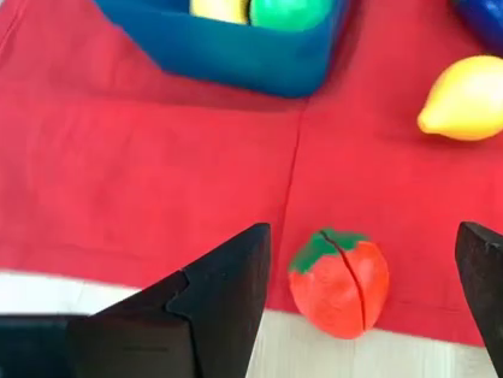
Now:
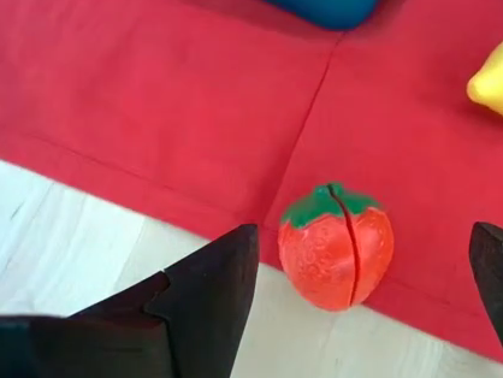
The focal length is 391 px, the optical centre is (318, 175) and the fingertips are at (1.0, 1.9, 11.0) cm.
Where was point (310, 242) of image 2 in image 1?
[317, 281]
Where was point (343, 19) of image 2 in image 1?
[303, 90]
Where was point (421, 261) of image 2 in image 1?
[416, 278]
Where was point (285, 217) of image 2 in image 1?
[292, 267]
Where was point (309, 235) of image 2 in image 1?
[315, 276]
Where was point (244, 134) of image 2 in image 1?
[242, 203]
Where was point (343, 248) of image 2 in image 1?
[345, 281]
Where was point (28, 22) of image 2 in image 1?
[37, 151]
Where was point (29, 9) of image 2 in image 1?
[37, 140]
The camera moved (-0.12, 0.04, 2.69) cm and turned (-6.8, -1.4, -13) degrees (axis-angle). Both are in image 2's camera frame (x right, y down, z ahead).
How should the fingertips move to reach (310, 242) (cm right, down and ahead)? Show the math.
In image 1: (317, 281)
Lens distortion: small
Corrected for the turn = (317, 281) rotated by (6.8, 1.4, 13) degrees = (308, 231)
Disparity in y = 231 - 242 = -11 px
Pixels from centre = 231 - 175 = 56 px
Depth = (focal length * move down - pixels from centre * move ahead) / disparity = (391 * 0.04 - 56 * 2.69) / (-11) = (15.64 - 150.64) / (-11) = -135 / (-11) = 12.3 cm
Right of the camera = (x - centre x) * depth / focal length = (310 - 318) * 12.3 / 391 = -0.3 cm
Down from the camera = (y - centre y) * depth / focal length = (242 - 175) * 12.3 / 391 = 2.1 cm
From the fingertips = (right, down, depth) - fingertips = (-0.3, 2.1, 12.3) - (1.0, 1.9, 11.0) = (-1.3, 0.2, 1.3) cm
Between the fingers? maybe
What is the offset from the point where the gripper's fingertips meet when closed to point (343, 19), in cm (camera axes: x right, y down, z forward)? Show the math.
In image 1: (303, 90)
Lens distortion: small
Corrected for the turn = (303, 90) rotated by (6.8, 1.4, 13) degrees = (338, 40)
Disparity in y = 40 - 19 = 21 px
Pixels from centre = 40 - 175 = -135 px
Depth = (focal length * move down - pixels from centre * move ahead) / disparity = (391 * 0.04 - (-135) * 2.69) / 21 = (15.64 - (-363.15)) / 21 = 378.79 / 21 = 18.0 cm
Right of the camera = (x - centre x) * depth / focal length = (343 - 318) * 18.0 / 391 = 1.2 cm
Down from the camera = (y - centre y) * depth / focal length = (19 - 175) * 18.0 / 391 = -7.2 cm
From the fingertips = (right, down, depth) - fingertips = (1.2, -7.2, 18.0) - (1.0, 1.9, 11.0) = (0.2, -9.1, 7.0) cm
Between the fingers? no
